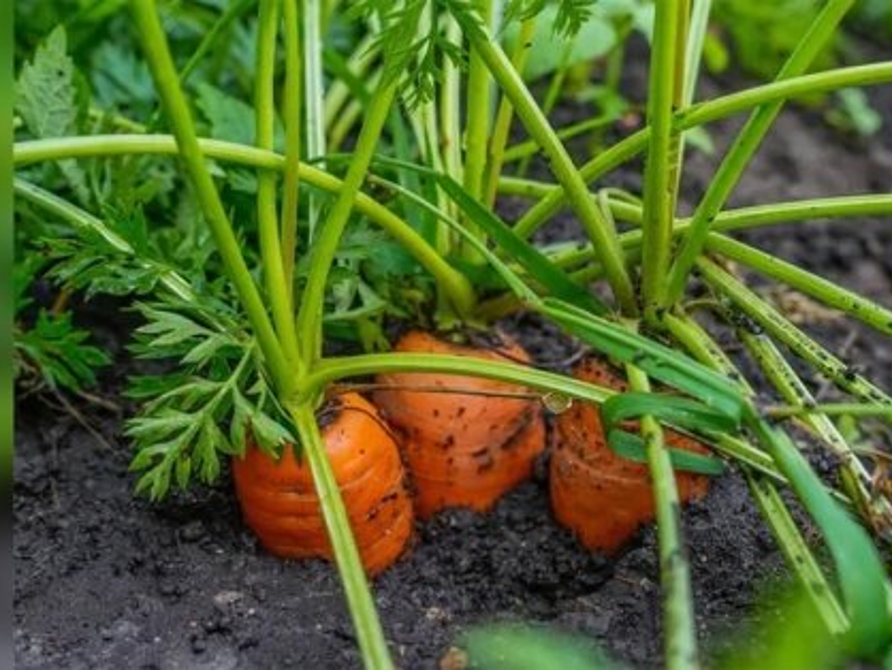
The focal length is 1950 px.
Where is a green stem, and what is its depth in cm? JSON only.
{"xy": [257, 161], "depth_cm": 47.0}
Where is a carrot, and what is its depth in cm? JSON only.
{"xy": [604, 474], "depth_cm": 50.0}
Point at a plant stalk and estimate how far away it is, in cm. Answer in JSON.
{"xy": [711, 116], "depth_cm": 47.5}
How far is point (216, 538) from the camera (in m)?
0.51
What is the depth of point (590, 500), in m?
0.51
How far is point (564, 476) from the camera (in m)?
0.51
